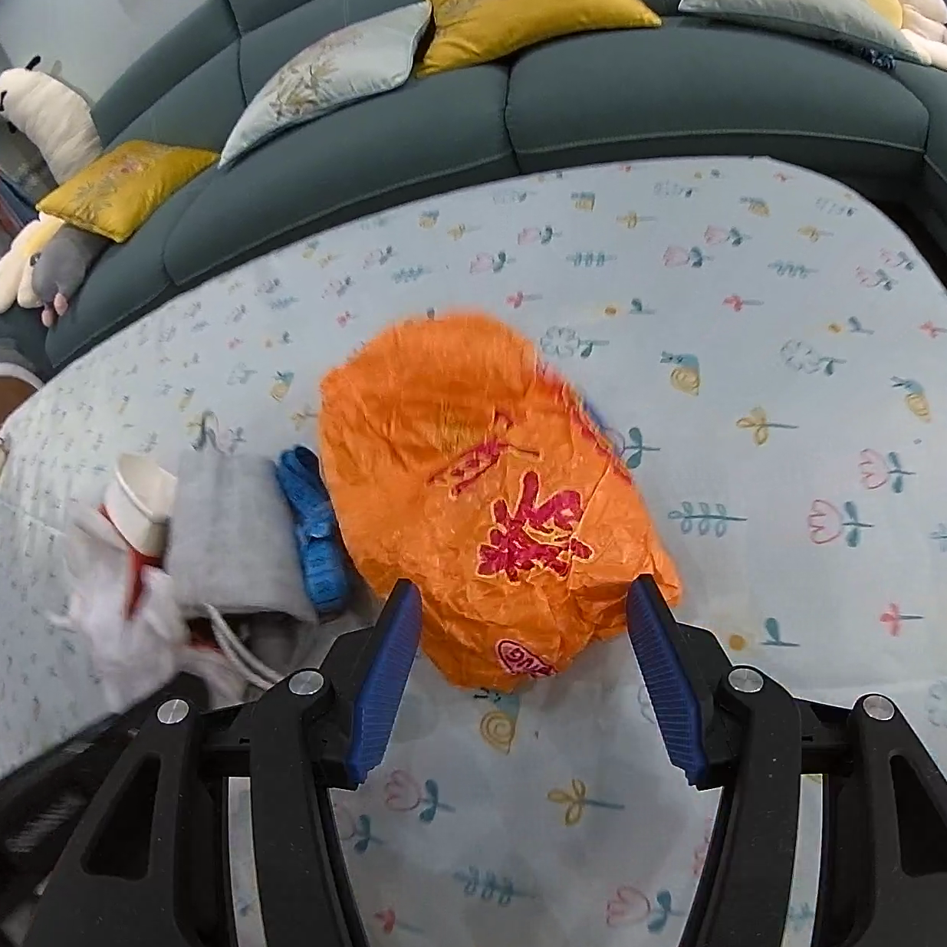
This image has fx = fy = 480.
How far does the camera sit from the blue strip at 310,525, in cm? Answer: 16.2 centimeters
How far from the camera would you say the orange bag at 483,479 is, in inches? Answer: 5.4 inches
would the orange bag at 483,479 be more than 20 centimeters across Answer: no
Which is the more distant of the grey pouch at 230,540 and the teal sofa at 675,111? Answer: the teal sofa
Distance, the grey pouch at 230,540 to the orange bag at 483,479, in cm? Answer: 9.3 centimeters
